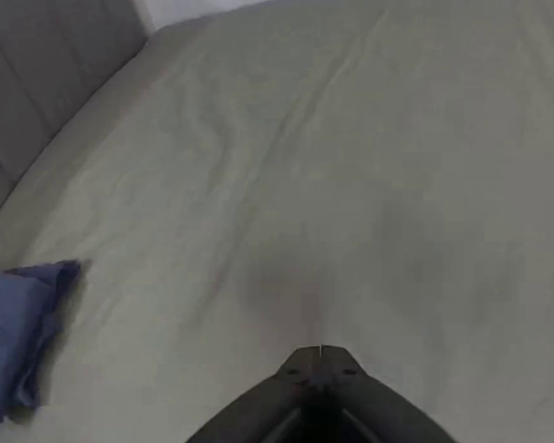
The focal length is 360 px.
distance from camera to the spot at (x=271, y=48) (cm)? approx. 64.1 cm
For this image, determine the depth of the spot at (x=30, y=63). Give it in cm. approx. 61.8 cm
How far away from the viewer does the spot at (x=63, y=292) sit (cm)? approx. 39.3 cm
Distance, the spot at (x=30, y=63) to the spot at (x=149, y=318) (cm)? approx. 64.9 cm
